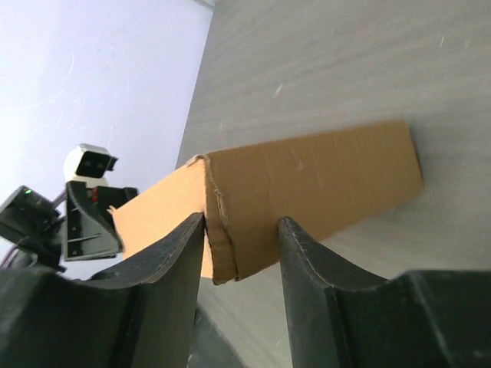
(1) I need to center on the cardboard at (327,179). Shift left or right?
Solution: It's right for the cardboard at (327,179).
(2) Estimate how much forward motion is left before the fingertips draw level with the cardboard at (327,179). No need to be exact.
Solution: Around 3 cm to go.
